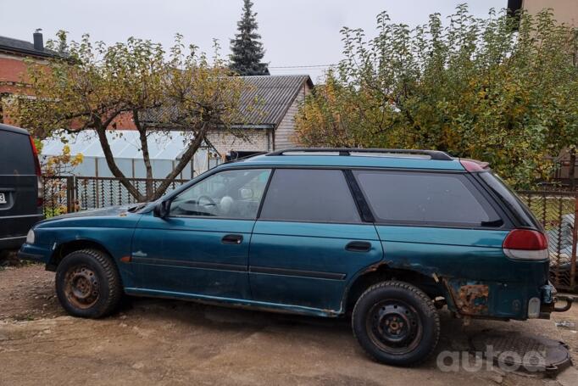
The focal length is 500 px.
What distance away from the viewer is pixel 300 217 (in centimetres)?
430

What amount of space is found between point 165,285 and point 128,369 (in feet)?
3.14

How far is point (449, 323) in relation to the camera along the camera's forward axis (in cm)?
503

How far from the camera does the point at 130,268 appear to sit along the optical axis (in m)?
4.80

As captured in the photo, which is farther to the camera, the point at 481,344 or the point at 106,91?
the point at 106,91

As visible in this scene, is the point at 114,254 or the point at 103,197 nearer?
the point at 114,254

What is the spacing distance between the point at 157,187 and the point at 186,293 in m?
5.04

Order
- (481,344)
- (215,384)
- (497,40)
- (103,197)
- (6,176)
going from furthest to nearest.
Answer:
(103,197) → (497,40) → (6,176) → (481,344) → (215,384)

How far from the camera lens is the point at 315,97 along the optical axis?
11.1m

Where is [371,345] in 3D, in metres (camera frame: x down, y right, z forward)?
(1.22, 0.66, 4.00)

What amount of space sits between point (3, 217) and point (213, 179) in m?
3.43

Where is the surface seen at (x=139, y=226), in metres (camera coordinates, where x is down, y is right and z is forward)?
(0.32, -1.43, 4.78)

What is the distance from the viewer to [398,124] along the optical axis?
8.36 metres

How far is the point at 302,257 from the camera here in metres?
4.15

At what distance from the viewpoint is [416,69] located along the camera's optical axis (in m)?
8.13

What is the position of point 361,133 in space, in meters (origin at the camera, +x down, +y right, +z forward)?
(-1.02, 1.24, 8.57)

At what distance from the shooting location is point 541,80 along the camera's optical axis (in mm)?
8219

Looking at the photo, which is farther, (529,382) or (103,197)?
(103,197)

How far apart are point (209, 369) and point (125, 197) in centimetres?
684

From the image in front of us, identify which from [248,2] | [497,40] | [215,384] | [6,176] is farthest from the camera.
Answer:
[248,2]

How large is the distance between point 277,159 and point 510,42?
556 cm

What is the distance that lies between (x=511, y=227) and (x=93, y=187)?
7.93m

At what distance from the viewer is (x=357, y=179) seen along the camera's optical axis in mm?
4258
